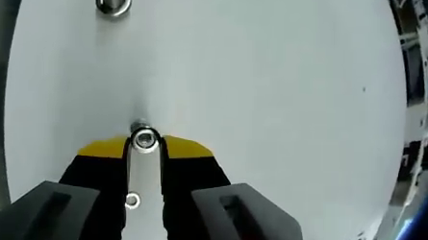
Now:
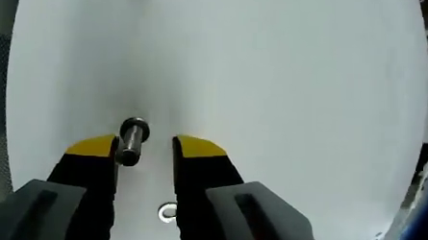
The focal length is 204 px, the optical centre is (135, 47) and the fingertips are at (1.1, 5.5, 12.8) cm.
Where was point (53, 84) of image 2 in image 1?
[46, 106]
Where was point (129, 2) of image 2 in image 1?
[96, 44]
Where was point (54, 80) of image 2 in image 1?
[46, 102]
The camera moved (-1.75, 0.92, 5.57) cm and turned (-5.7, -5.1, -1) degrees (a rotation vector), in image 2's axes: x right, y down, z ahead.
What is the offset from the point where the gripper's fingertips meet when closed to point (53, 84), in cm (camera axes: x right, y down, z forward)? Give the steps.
Match in image 1: (46, 106)
Lens distortion: too large to triangulate
Depth ≈ 14.7 cm
Right of the camera ≈ -6.4 cm
Down from the camera ≈ 2.9 cm
Offset = (right, down, depth) − fingertips = (-6.4, 2.9, 14.7) − (1.1, 5.5, 12.8) = (-7.5, -2.6, 1.9) cm
Is that point where the fingertips would close? no
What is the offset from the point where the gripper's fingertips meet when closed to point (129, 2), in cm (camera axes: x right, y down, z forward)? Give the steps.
Match in image 1: (96, 44)
Lens distortion: small
Without the rotation = (96, 44) rotated by (5.7, 5.1, 1) degrees = (115, 23)
Disparity in y = 23 − 2 = 21 px
Pixels from centre = 23 − 47 = -24 px
Depth = (focal length × move down − pixels from centre × move ahead) ÷ disparity = (204 × 0.92 − (-24) × 5.57) ÷ 21 = (187.68 − (-133.68)) ÷ 21 = 321.36 ÷ 21 = 15.3 cm
Right of the camera = (x − centre x) × depth ÷ focal length = (129 − 135) × 15.3 ÷ 204 = -0.5 cm
Down from the camera = (y − centre y) × depth ÷ focal length = (2 − 47) × 15.3 ÷ 204 = -3.4 cm
Offset = (right, down, depth) − fingertips = (-0.5, -3.4, 15.3) − (1.1, 5.5, 12.8) = (-1.6, -8.9, 2.5) cm
Is that point where the fingertips would close? no
